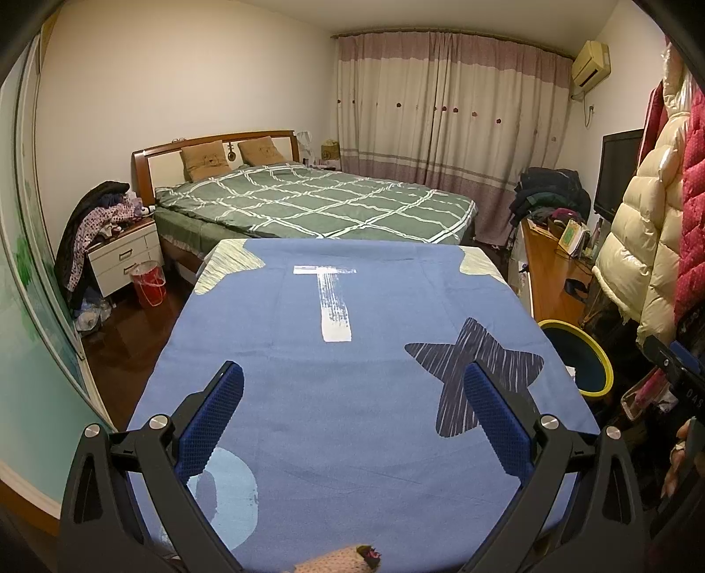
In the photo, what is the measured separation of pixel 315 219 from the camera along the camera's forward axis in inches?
52.27

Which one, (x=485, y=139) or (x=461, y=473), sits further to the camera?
(x=485, y=139)

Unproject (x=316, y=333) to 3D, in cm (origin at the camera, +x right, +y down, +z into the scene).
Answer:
(-4.7, 5.9, 37.0)

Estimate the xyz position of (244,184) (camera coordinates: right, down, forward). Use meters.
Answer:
(-0.831, -0.837, 1.909)

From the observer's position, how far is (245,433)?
23.3cm

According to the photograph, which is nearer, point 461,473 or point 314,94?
point 461,473

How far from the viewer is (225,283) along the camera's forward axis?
45.7cm

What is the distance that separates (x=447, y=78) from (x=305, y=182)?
2067 mm

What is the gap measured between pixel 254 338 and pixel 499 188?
9.797ft

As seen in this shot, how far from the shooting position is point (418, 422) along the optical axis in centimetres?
26.1

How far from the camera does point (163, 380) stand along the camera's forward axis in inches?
10.58

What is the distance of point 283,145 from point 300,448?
317.5cm

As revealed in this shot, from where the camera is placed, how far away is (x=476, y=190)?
2617 millimetres

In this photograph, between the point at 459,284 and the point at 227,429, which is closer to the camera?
the point at 227,429

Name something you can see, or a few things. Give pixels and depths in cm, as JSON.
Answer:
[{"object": "nightstand", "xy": [125, 258], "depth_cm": 140.1}, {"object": "bed", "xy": [308, 202], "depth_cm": 161.6}, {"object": "bucket", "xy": [147, 282], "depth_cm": 143.6}, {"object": "cloth-covered table", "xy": [344, 397], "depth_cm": 28.5}]

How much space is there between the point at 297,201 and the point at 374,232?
0.69 meters

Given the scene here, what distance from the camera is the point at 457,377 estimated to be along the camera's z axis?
314 mm

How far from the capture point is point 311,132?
3057 millimetres
